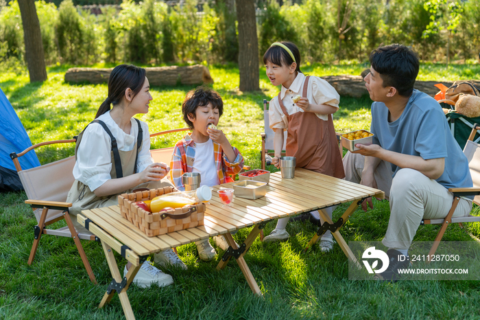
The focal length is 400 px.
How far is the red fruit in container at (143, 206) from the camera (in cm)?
212.2
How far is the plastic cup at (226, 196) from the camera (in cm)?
244.3
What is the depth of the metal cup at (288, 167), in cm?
297.5
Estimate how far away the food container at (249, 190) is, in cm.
256.8
